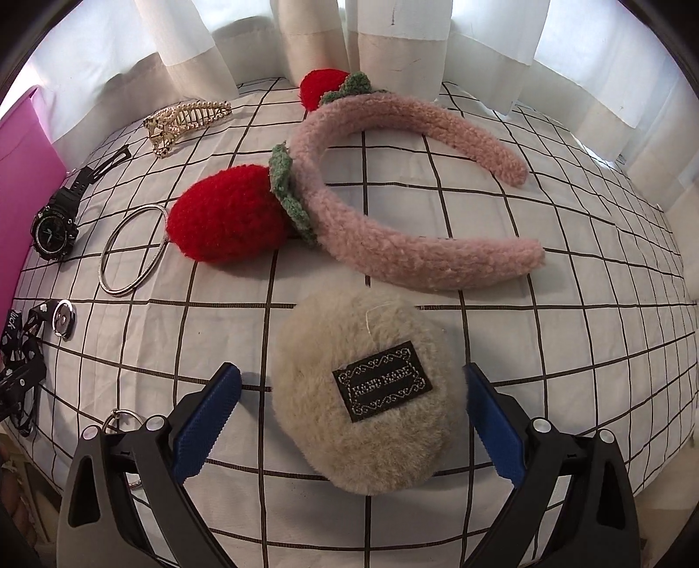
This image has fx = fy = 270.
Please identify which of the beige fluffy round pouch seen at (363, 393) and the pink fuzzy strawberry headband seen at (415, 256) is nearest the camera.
the beige fluffy round pouch
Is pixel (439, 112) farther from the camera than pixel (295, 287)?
yes
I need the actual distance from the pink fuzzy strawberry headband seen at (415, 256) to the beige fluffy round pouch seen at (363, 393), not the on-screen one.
2.4 inches
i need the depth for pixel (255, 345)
4.6 inches
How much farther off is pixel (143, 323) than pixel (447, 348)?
1.5 inches
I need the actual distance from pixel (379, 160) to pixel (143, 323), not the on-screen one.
6.9 inches
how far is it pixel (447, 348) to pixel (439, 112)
6.6 inches
